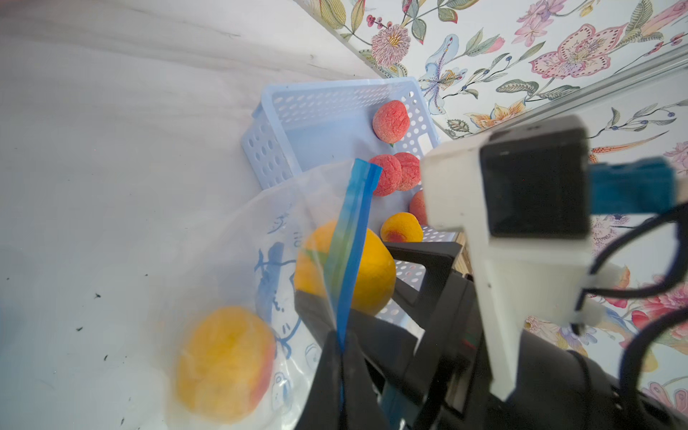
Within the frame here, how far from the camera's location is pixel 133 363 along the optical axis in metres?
0.170

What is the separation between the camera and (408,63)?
1.811 ft

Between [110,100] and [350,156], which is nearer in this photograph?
[110,100]

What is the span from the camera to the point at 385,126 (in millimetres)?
400

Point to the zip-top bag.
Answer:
(261, 230)

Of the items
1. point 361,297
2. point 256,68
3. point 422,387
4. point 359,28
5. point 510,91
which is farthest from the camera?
point 510,91

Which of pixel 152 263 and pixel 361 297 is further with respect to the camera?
pixel 152 263

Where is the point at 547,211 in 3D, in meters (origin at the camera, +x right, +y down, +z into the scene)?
(0.058, 0.000, 0.068)

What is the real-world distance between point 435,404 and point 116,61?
30.9cm

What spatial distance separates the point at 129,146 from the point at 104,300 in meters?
0.110

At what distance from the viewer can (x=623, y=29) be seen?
1.602 ft

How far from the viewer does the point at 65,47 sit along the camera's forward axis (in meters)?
0.180

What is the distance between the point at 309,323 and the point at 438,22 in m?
0.571

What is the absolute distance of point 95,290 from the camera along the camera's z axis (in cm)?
16.5

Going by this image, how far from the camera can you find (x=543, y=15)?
1.525 ft

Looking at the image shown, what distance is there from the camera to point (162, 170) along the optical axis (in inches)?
8.10

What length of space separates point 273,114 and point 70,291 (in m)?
0.177

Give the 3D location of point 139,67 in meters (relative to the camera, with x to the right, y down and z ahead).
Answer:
(-0.175, -0.116, 0.210)
